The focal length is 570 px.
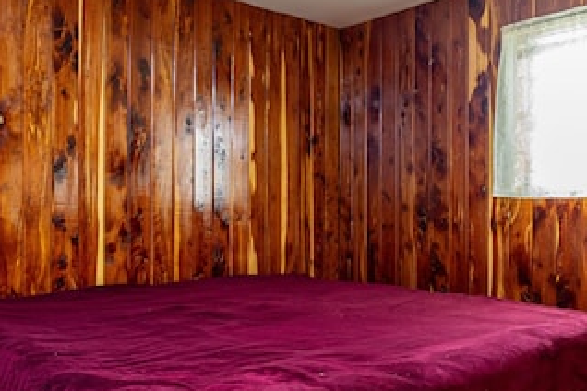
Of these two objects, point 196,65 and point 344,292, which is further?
point 196,65

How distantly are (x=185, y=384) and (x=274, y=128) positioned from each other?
8.57 feet

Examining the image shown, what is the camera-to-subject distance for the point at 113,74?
10.1 feet

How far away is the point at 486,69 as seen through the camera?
3245mm

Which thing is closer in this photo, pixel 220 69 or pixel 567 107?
pixel 567 107

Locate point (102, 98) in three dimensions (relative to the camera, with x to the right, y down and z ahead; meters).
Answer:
(-0.98, -0.50, 3.05)

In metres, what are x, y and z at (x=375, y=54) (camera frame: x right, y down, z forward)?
(0.57, -0.96, 3.95)

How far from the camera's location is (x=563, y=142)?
113 inches

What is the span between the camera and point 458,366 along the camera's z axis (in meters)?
1.56

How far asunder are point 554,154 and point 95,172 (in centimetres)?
237

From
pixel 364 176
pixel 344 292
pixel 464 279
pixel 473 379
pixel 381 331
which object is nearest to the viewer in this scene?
pixel 473 379

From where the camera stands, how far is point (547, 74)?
2947 millimetres

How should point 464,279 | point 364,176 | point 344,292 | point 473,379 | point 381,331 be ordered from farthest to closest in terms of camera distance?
point 364,176 > point 464,279 > point 344,292 > point 381,331 > point 473,379

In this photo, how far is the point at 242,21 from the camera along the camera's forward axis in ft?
12.0

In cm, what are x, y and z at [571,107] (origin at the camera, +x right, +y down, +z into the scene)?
(140, -44, 284)

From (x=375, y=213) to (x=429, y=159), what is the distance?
1.86ft

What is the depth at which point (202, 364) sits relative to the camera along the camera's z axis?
1535mm

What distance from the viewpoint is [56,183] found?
114 inches

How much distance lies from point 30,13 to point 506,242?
8.84 feet

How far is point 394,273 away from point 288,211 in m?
0.82

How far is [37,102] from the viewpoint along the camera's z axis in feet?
9.37

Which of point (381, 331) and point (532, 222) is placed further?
point (532, 222)

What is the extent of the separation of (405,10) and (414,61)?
355 millimetres
